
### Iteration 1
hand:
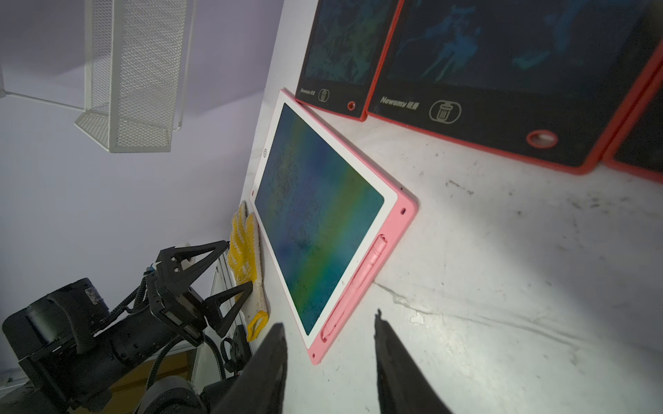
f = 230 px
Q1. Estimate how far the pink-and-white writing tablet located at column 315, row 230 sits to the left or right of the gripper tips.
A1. 1.4 centimeters left


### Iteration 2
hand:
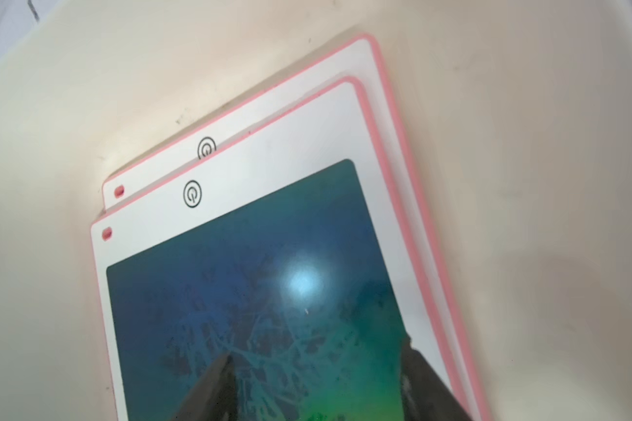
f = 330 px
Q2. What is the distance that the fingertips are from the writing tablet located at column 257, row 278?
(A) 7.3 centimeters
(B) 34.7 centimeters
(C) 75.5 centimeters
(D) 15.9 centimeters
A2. (A) 7.3 centimeters

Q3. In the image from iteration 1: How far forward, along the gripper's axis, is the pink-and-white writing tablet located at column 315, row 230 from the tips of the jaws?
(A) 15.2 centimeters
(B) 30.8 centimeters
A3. (A) 15.2 centimeters

